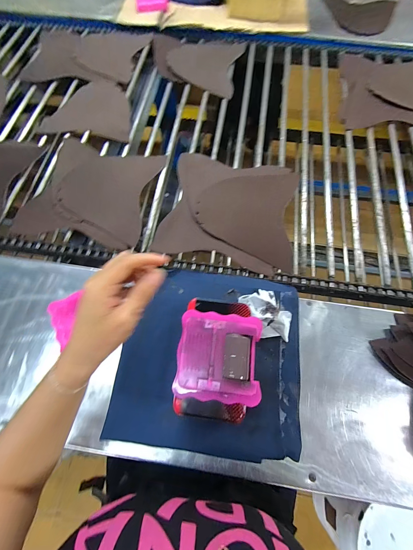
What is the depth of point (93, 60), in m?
0.770
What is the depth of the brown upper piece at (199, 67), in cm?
76.1
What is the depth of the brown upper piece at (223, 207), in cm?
55.9
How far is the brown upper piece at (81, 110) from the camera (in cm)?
70.2
